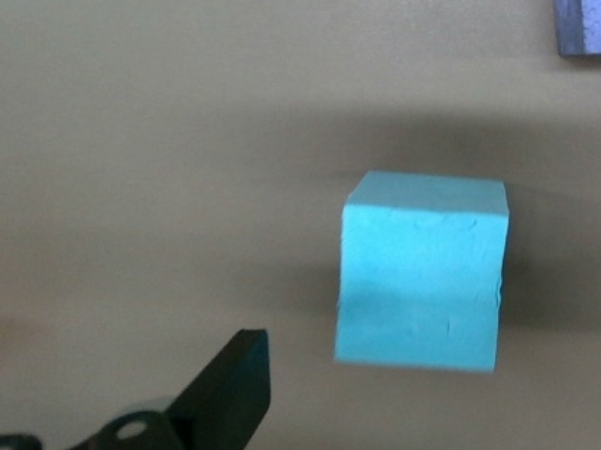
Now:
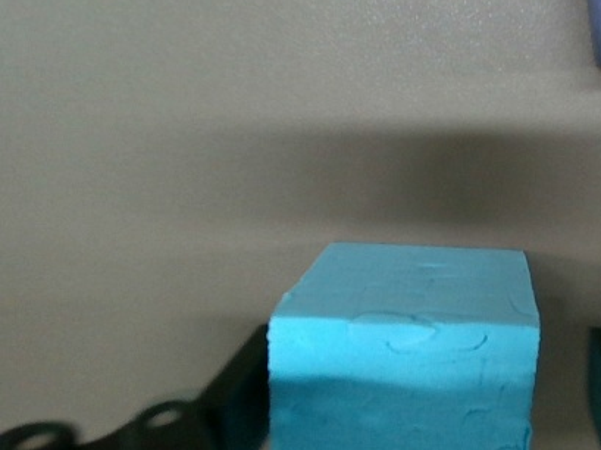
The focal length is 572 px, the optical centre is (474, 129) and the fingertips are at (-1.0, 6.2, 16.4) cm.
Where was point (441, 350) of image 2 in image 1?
[448, 229]
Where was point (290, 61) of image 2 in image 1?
[344, 42]
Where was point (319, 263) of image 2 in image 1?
[365, 181]
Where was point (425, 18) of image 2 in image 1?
[440, 16]
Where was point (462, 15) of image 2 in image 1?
[466, 15]
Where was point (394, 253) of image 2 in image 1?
[413, 180]
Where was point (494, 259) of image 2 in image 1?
[482, 185]
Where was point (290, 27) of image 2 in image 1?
[344, 18]
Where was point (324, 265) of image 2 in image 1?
[368, 182]
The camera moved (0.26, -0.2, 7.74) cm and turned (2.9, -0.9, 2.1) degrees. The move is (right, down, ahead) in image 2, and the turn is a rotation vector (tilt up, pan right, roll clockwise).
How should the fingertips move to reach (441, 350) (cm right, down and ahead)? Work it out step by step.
Match in image 1: (448, 229)
Lens distortion: small
Corrected for the turn = (448, 229) rotated by (-2.9, 0.9, -2.1) degrees = (461, 260)
Shift in y = 260 - 350 = -90 px
Pixels from centre = 260 - 129 = 131 px
Depth = (focal length * move down - pixels from centre * move ahead) / shift = (572 * (-0.2) - 131 * 7.74) / (-90) = (-114.4 - 1013.94) / (-90) = -1128.34 / (-90) = 12.5 cm
Right of the camera = (x - centre x) * depth / focal length = (441 - 474) * 12.5 / 572 = -0.7 cm
Down from the camera = (y - centre y) * depth / focal length = (350 - 129) * 12.5 / 572 = 4.8 cm
Offset = (right, down, depth) - fingertips = (-0.7, 4.8, 12.5) - (-1.0, 6.2, 16.4) = (0.3, -1.4, -3.9) cm
Would the fingertips close on that exact spot? maybe
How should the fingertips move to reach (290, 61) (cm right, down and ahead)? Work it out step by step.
Match in image 1: (344, 42)
Lens distortion: small
Corrected for the turn = (344, 42) rotated by (-2.9, 0.9, -2.1) degrees = (352, 76)
Shift in x = 352 - 290 = 62 px
Pixels from centre = 352 - 474 = -122 px
Depth = (focal length * move right - pixels from centre * move ahead) / shift = (572 * 0.26 - (-122) * 7.74) / 62 = (148.72 - (-944.28)) / 62 = 1093 / 62 = 17.6 cm
Right of the camera = (x - centre x) * depth / focal length = (290 - 474) * 17.6 / 572 = -5.7 cm
Down from the camera = (y - centre y) * depth / focal length = (61 - 129) * 17.6 / 572 = -2.1 cm
Offset = (right, down, depth) - fingertips = (-5.7, -2.1, 17.6) - (-1.0, 6.2, 16.4) = (-4.7, -8.3, 1.2) cm
Would the fingertips close on that exact spot? no
